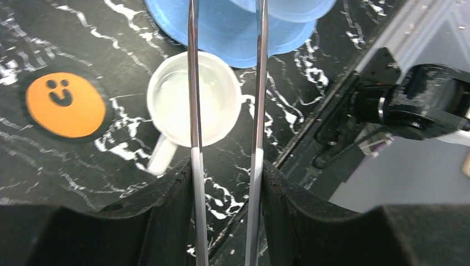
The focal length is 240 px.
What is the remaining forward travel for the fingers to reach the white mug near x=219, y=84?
around 11.9cm
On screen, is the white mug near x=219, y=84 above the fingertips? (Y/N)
Y
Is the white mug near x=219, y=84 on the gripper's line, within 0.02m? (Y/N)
N
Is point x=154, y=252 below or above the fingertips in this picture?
below
